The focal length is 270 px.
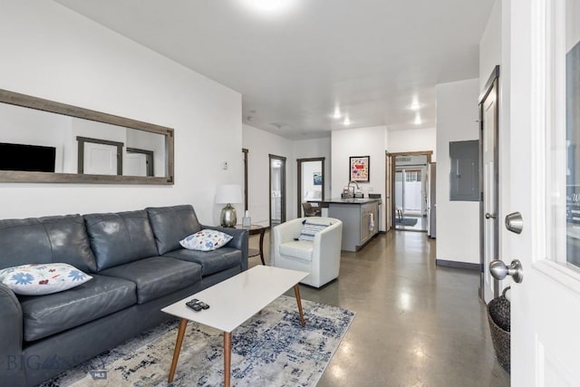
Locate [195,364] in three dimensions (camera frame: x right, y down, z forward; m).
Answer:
(-0.60, 1.09, 1.73)

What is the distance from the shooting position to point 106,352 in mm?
1884

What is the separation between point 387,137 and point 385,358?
19.1 ft

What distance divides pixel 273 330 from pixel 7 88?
272 centimetres

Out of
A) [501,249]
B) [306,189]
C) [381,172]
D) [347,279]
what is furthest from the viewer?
[306,189]

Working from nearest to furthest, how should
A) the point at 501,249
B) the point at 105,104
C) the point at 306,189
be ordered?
the point at 501,249 < the point at 105,104 < the point at 306,189

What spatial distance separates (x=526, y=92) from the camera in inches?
26.8

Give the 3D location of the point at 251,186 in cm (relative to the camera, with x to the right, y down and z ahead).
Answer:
(-93, -18, 660)

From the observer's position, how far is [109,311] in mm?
1758

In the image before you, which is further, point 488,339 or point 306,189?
point 306,189

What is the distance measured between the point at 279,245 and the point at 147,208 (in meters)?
1.52

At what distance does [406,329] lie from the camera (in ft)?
7.24

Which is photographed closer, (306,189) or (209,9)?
(209,9)

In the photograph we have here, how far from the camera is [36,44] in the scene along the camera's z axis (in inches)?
85.3

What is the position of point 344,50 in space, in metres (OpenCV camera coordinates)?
(0.61, -1.59, 3.01)

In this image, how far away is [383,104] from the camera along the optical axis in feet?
15.9

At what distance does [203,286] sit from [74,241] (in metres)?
1.07

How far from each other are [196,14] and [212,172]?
6.49ft

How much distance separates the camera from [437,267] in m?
3.89

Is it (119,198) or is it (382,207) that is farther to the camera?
(382,207)

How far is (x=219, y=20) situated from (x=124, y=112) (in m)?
1.33

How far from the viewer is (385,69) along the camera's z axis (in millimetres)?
3469

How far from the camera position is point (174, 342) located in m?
2.01
